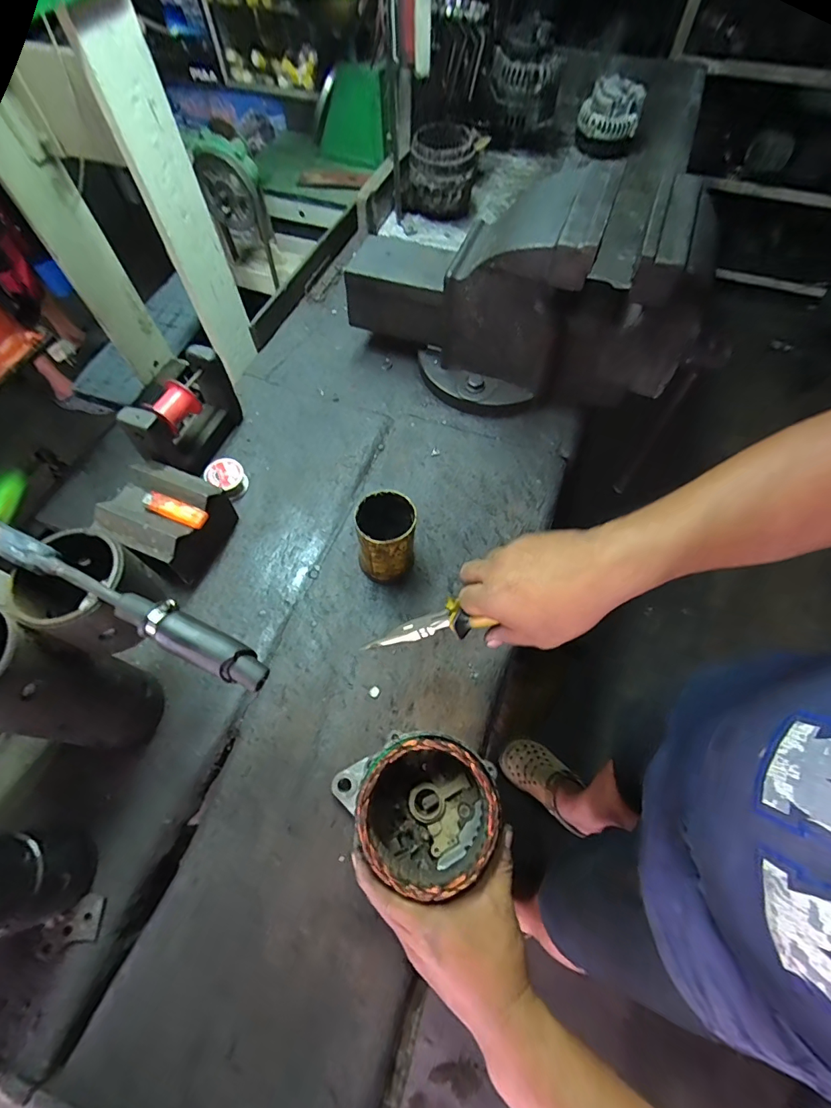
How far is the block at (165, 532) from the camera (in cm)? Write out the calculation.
Edge pixels: (98, 503), (202, 578)
True span: about 17.2 cm
Apparent span = sqrt((202 - 98)^2 + (578 - 503)^2) = 128 px
Focal length: about 450 px
Depth = focal length * true span / apparent span = 450 * 17.2 / 128 = 60.5 cm
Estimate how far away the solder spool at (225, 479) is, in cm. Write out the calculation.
Edge pixels: (208, 465), (247, 490)
True span: about 7.0 cm
Apparent span = sqrt((247 - 208)^2 + (490 - 465)^2) = 46 px
Depth = focal length * true span / apparent span = 450 * 7.0 / 46 = 68.5 cm
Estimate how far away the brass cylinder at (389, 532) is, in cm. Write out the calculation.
Edge pixels: (386, 491), (386, 584)
True span: about 12.1 cm
Apparent span = 584 - 491 = 93 px
Depth = focal length * true span / apparent span = 450 * 12.1 / 93 = 58.5 cm
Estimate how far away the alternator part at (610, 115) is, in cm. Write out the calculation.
Edge pixels: (624, 77), (594, 156)
True span: about 19.7 cm
Apparent span = sqrt((624 - 594)^2 + (156 - 77)^2) = 85 px
Depth = focal length * true span / apparent span = 450 * 19.7 / 85 = 104.3 cm
